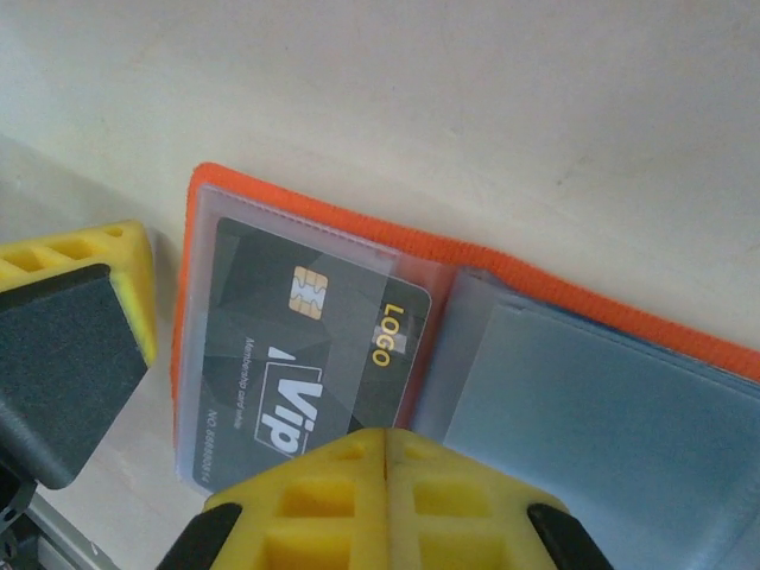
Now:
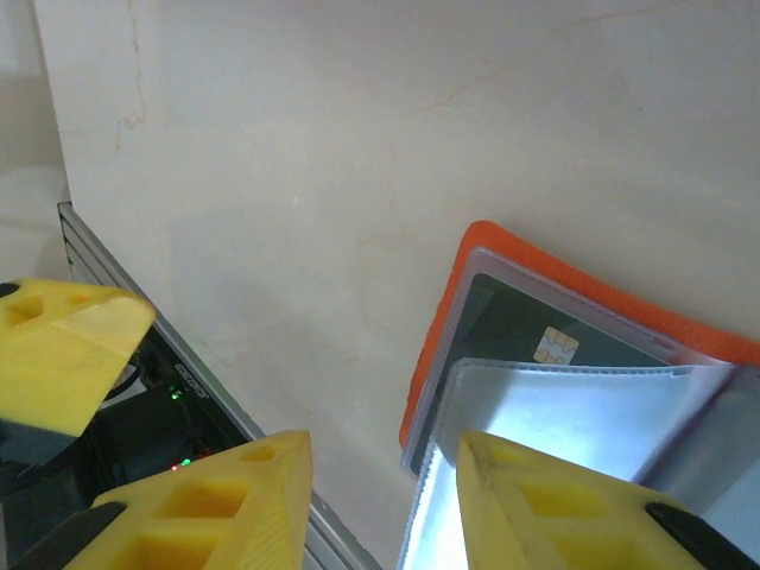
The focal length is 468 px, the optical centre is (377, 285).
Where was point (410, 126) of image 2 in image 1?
[112, 87]
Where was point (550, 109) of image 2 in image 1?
[221, 55]
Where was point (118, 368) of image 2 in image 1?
out of view
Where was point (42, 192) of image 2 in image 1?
out of view
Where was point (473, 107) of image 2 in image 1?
[161, 60]
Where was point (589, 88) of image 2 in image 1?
[247, 31]
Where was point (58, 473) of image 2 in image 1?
out of view
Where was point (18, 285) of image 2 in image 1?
out of view
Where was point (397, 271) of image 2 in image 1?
hidden
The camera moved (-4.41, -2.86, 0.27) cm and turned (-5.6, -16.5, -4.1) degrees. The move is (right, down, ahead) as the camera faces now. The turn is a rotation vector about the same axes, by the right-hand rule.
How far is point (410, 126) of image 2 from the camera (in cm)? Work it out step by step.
Same point in image 1: (112, 87)
Lens distortion: small
With the camera's turn undone = (112, 87) rotated by (5.6, 16.5, 4.1) degrees = (276, 42)
Parallax in x = 276 - 410 = -134 px
Pixels from centre = 276 - 377 = -101 px
Depth = (focal length * move right - pixels from centre * move ahead) / parallax = (468 * (-4.41) - (-101) * 0.27) / (-134) = (-2063.88 - (-27.27)) / (-134) = -2036.61 / (-134) = 15.2 cm
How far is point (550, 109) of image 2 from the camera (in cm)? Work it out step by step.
Same point in image 1: (221, 55)
Lens distortion: small
With the camera's turn undone = (221, 55) rotated by (5.6, 16.5, 4.1) degrees = (375, 2)
Parallax in x = 375 - 550 = -175 px
Pixels from centre = 375 - 377 = -2 px
Depth = (focal length * move right - pixels from centre * move ahead) / parallax = (468 * (-4.41) - (-2) * 0.27) / (-175) = (-2063.88 - (-0.54)) / (-175) = -2063.34 / (-175) = 11.8 cm
